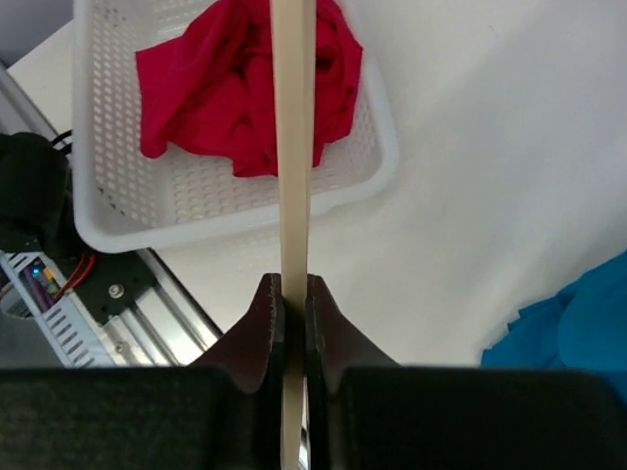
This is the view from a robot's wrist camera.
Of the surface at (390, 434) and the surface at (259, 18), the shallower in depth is the surface at (390, 434).
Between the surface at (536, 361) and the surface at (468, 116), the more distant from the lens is the surface at (468, 116).
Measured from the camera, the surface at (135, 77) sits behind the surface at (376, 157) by 12 centimeters.
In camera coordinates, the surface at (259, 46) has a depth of 42 centimeters.
